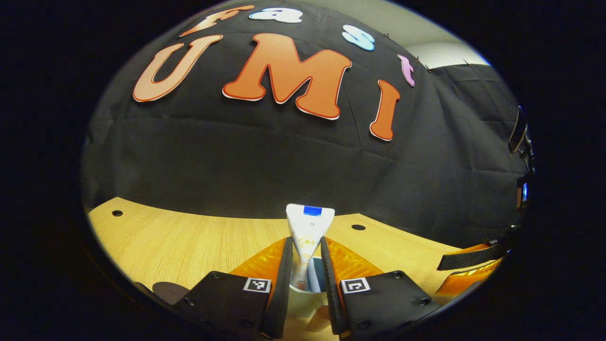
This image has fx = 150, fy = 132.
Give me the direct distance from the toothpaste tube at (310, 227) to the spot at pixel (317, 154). 36.3 cm.
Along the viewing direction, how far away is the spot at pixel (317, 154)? 47.7 cm.
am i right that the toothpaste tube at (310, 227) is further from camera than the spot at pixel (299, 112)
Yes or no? No.
